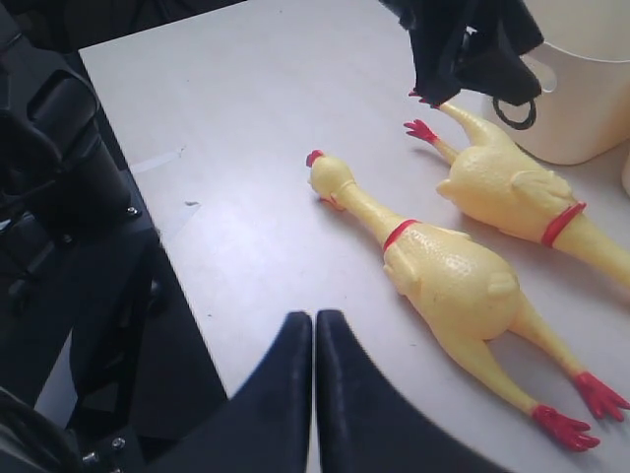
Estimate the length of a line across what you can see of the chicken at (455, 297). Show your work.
Physical size ≈ 8.2 cm
Edge pixels: (427, 322), (501, 258)
Size in the image = √((501 - 427)² + (322 - 258)²) = 98 px
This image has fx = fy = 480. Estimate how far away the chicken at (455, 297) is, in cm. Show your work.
Distance from the camera = focal length × physical size / size in the image = 480 × 8.2 / 98 = 40.2 cm
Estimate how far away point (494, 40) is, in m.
0.30
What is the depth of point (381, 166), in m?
0.60
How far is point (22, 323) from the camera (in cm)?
47.3
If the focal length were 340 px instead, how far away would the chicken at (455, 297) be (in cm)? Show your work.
Distance from the camera = focal length × physical size / size in the image = 340 × 8.2 / 98 = 28.4 cm
